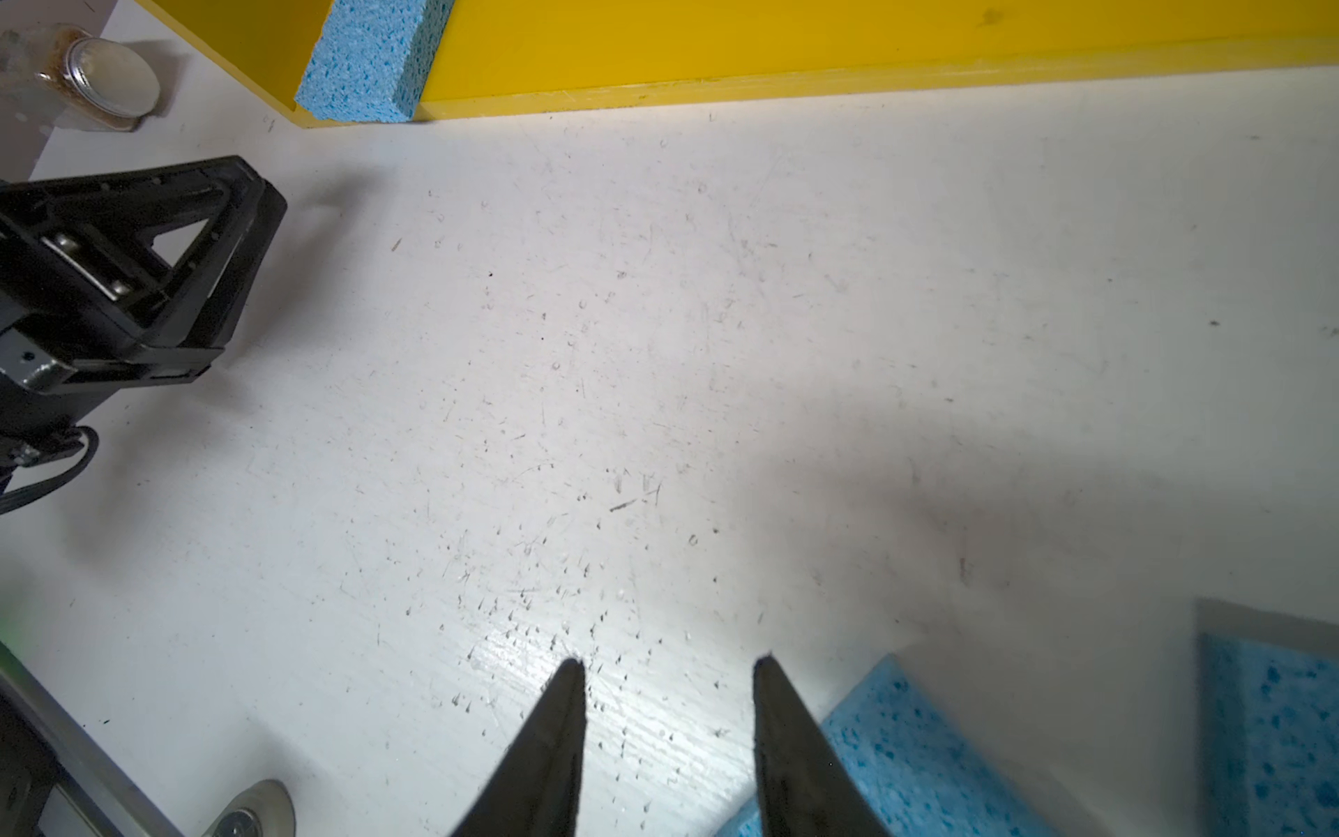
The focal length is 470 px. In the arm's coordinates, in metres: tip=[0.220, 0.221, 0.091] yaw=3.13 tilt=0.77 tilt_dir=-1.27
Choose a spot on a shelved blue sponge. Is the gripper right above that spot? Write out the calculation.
Shelved blue sponge: pixel (369, 65)
Where the gripper would land: (728, 617)
Offset right in the picture ≈ -0.179 m
Offset up in the picture ≈ 0.259 m
Picture right, in the arm's axes = (cos(yaw), sin(yaw)) = (cos(3.13), sin(3.13)) = (-1.000, 0.012)
Picture up, in the arm's axes = (-sin(yaw), cos(yaw)) = (-0.012, -1.000)
Move = offset right × picture right + offset up × picture up = -0.179 × (-1.000, 0.012) + 0.259 × (-0.012, -1.000) = (0.176, -0.261) m
Goal = tip + move = (0.220, 0.221) + (0.176, -0.261) = (0.396, -0.040) m
Distance to move = √(0.176² + (-0.261)²) = 0.315 m
Lined up (within 0.02 m)? 0.315 ≥ 0.02, so no
